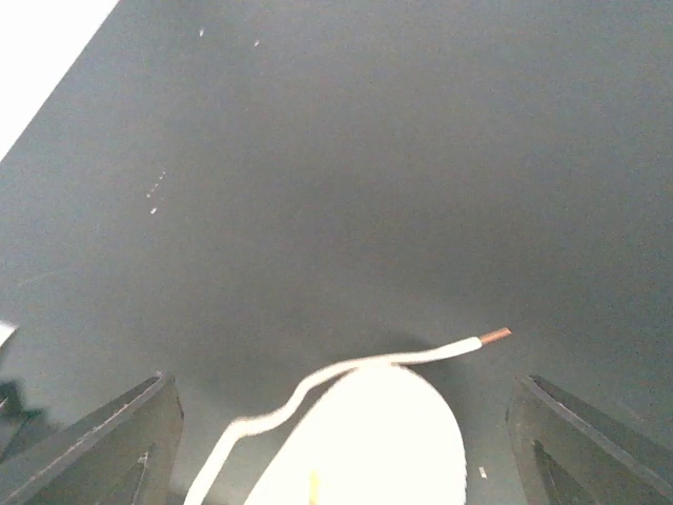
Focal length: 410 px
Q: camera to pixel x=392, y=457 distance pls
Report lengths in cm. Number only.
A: 20.0
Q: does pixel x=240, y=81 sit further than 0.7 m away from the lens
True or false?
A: false
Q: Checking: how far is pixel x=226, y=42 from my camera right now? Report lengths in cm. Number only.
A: 44.7
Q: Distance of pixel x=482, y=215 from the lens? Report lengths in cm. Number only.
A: 28.2
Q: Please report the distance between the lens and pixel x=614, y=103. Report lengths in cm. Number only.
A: 28.3
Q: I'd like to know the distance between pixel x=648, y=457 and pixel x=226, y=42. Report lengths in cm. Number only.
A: 49.5
